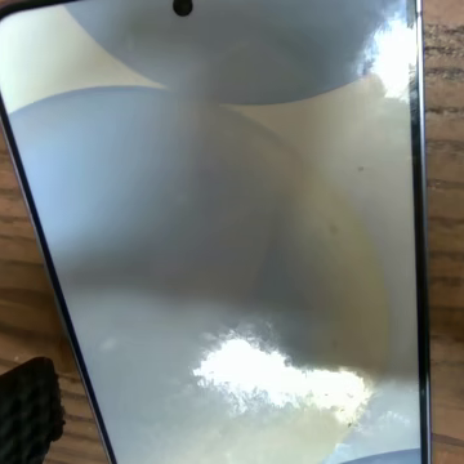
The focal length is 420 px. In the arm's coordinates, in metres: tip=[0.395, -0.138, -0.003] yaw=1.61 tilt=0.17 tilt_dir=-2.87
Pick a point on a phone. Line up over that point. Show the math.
Phone: pixel (213, 117)
Spot straight below the gripper: (257, 380)
Error right in the image ~ -0.008 m
Error up in the image ~ 0.057 m
Image right, in the arm's axes = (cos(yaw), sin(yaw)) = (cos(1.61), sin(1.61)) = (-0.039, 0.999)
Image up, in the arm's axes = (-sin(yaw), cos(yaw)) = (-0.999, -0.039)
Move = error right * image right + error up * image up = -0.008 * (-0.039, 0.999) + 0.057 * (-0.999, -0.039) = (-0.057, -0.010) m
Goal = tip + move = (0.395, -0.138) + (-0.057, -0.010) = (0.338, -0.148) m
Distance to move = sqrt((-0.057)**2 + (-0.010)**2) = 0.058 m
Lined up before moving (within 0.02 m)? 0.058 >= 0.02, so no
